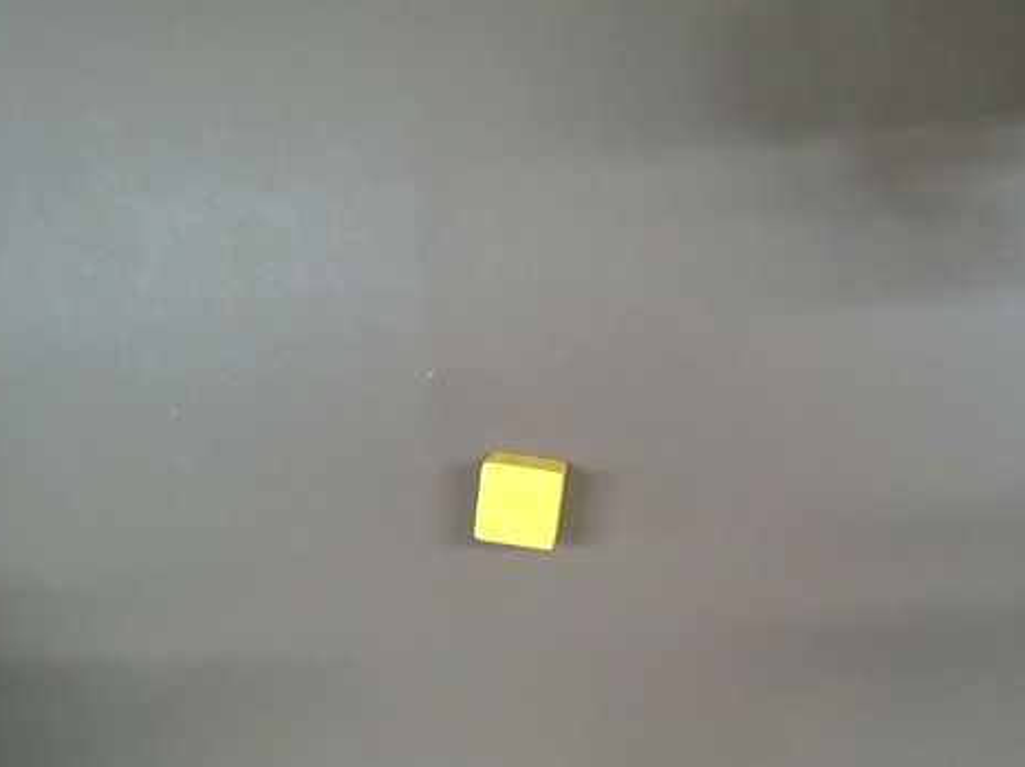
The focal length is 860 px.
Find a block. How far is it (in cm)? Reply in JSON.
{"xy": [523, 488], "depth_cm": 52.3}
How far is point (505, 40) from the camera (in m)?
0.513
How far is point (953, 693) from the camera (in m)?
0.600
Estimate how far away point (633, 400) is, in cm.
55.8
